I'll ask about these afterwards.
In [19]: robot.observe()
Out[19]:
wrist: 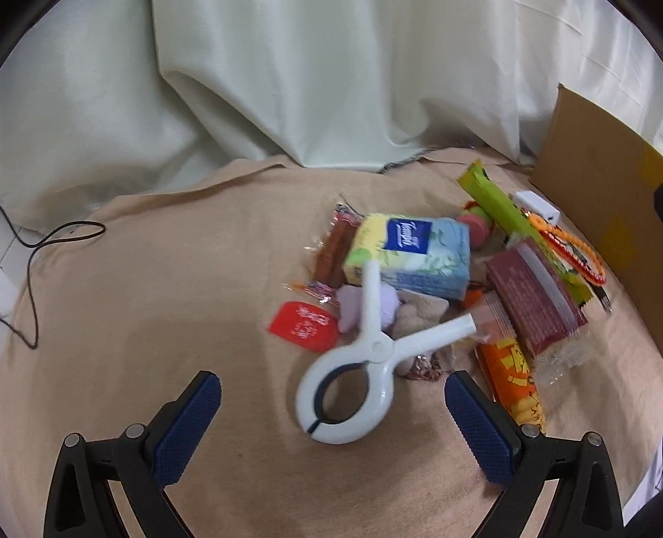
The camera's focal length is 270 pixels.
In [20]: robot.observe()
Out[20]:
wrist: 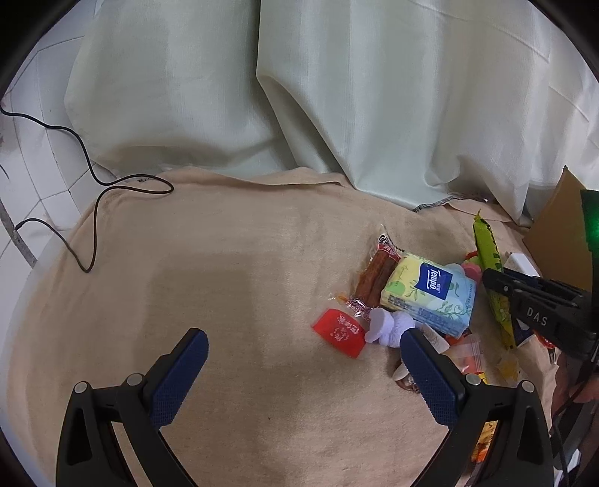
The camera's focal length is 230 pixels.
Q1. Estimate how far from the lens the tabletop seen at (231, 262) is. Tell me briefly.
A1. Roughly 21.0 cm.

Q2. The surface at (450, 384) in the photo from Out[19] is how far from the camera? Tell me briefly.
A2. 9.7 cm from the camera.

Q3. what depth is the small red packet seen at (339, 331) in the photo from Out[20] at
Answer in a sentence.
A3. The small red packet seen at (339, 331) in the photo from Out[20] sits about 17.0 cm away.

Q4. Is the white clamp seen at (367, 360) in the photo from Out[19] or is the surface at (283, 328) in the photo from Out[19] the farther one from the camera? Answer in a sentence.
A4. I'd go with the surface at (283, 328) in the photo from Out[19].

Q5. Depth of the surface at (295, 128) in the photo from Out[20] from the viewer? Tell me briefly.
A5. Looks like 23.9 cm.

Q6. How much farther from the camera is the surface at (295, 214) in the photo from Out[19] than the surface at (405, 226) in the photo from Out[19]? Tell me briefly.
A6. Looks like 6.8 cm.

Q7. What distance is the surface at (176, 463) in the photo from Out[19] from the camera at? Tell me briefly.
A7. Around 5.7 cm.

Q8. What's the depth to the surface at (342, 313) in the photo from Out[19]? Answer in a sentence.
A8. Its depth is about 15.4 cm.

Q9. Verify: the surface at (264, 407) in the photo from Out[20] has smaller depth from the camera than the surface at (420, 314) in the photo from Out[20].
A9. Yes

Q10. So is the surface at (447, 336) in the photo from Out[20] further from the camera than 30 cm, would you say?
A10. No

